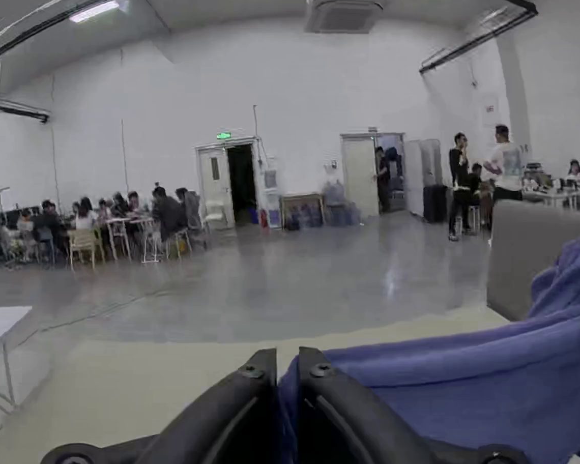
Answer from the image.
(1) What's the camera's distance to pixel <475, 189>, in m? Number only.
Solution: 4.62
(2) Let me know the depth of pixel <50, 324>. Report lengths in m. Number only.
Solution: 2.30
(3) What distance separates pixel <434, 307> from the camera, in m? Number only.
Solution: 2.47
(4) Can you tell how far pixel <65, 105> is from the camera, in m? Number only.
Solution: 5.97
